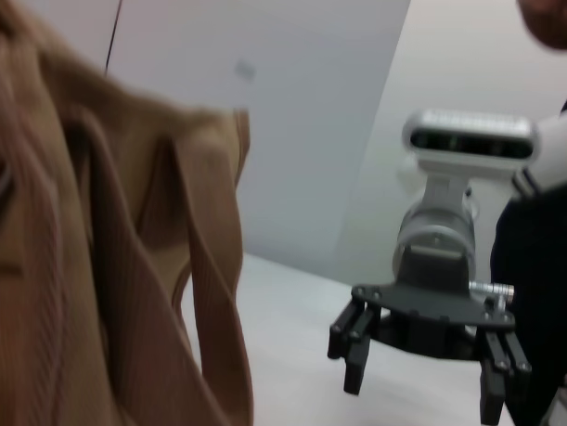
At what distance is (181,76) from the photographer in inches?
33.11

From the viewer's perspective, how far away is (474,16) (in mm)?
1333

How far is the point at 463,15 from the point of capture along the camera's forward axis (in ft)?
4.369

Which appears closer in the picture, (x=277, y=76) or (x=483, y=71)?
(x=277, y=76)

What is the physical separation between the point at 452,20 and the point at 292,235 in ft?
2.468

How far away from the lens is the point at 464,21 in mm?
1336

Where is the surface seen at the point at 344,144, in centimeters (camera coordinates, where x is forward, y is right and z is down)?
(87.4, 9.5, -10.6)

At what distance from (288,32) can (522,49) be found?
775 millimetres

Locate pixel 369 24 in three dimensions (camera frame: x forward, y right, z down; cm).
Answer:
(84.1, 12.7, -27.9)

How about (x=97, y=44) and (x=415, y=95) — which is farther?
(x=415, y=95)

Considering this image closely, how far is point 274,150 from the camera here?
87.1 centimetres

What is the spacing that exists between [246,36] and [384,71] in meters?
0.213

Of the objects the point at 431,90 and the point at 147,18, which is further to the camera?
the point at 431,90

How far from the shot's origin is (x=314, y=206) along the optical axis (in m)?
0.892

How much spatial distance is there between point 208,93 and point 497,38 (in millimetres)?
827

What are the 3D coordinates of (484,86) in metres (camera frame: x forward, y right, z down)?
(1.371, 0.483, -0.303)

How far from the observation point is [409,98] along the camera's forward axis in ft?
4.479

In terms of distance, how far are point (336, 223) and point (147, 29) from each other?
0.405 meters

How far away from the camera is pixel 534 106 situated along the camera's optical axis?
138.8cm

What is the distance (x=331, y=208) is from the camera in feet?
2.933

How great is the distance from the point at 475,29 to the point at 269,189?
2.515ft
